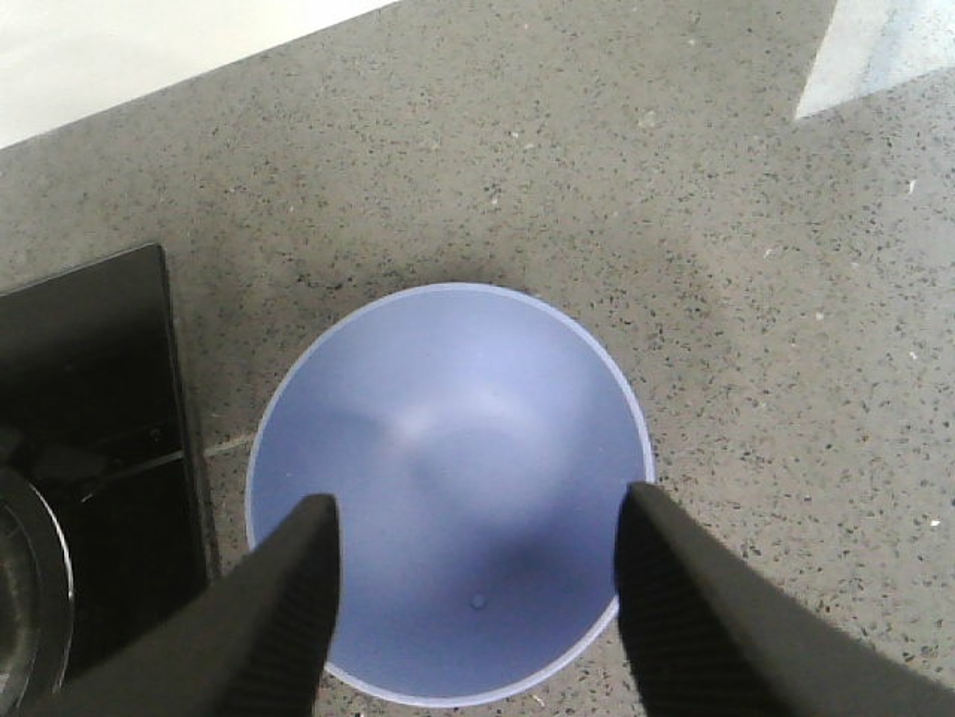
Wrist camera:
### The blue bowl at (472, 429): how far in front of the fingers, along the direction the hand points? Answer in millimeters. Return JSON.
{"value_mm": 202}

